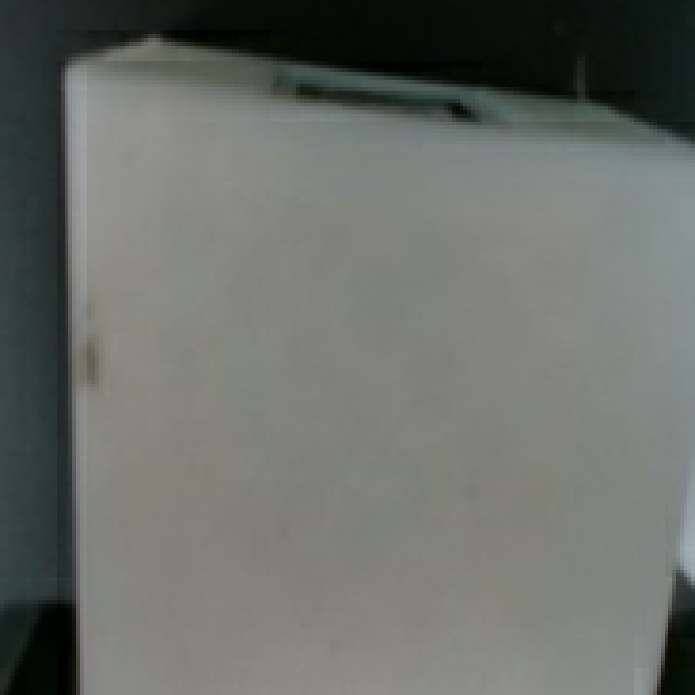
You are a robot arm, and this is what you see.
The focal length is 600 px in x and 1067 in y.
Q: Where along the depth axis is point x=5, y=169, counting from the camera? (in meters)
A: 0.081 m
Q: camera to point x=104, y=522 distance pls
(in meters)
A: 0.049 m
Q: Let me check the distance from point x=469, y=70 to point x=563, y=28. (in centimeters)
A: 1.3 cm
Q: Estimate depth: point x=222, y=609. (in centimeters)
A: 5.1 cm
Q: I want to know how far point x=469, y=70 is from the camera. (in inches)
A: 3.2 in
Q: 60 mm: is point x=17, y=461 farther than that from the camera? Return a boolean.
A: true
